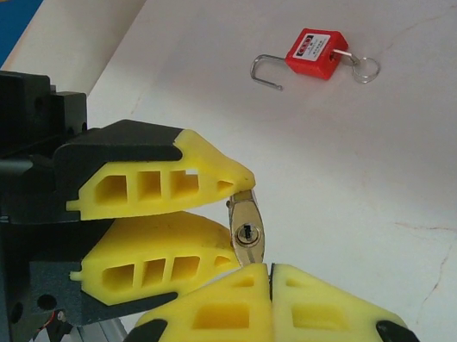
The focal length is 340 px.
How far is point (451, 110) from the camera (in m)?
0.231
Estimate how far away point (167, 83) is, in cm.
47.8
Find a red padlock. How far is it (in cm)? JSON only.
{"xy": [316, 53], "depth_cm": 29.8}
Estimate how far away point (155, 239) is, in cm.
13.3
